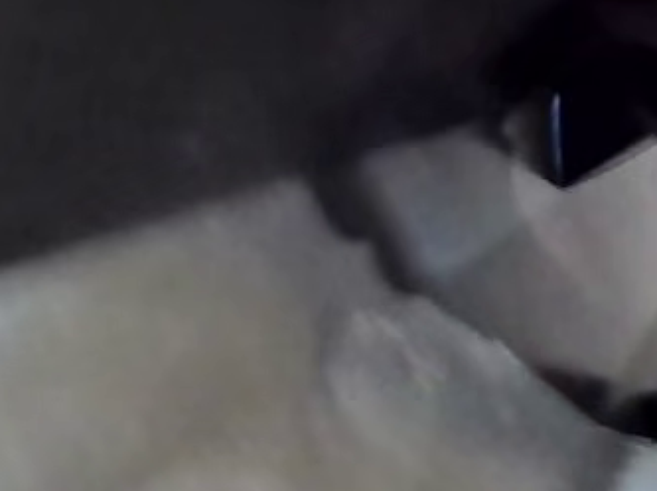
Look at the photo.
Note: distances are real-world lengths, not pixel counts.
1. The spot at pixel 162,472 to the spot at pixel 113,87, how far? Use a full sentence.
The spot at pixel 162,472 and the spot at pixel 113,87 are 0.088 metres apart.
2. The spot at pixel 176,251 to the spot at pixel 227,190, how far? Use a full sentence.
The spot at pixel 176,251 and the spot at pixel 227,190 are 0.031 metres apart.
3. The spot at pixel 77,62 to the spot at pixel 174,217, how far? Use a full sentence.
The spot at pixel 77,62 and the spot at pixel 174,217 are 0.067 metres apart.
